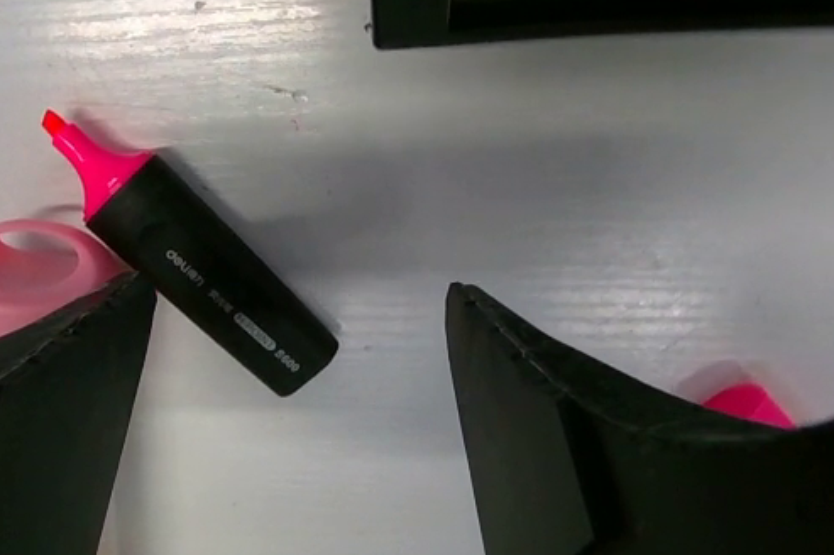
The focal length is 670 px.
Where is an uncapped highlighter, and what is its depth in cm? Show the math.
Pixel: (212, 283)
Opposite edges: (47, 114), (311, 378)
Apparent span = sqrt((311 - 47)**2 + (378 - 114)**2) = 373 px
Physical span ~ 10.0 cm
Distance = focal length * physical span / apparent span = 670 * 10.0 / 373 = 18.0 cm
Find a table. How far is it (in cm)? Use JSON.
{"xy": [626, 181], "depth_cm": 17.3}
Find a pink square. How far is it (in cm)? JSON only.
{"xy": [748, 401], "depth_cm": 17.9}
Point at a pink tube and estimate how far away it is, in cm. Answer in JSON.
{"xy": [17, 291], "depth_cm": 15.7}
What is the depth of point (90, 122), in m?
0.180
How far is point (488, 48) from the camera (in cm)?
16.7
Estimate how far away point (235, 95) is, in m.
0.175
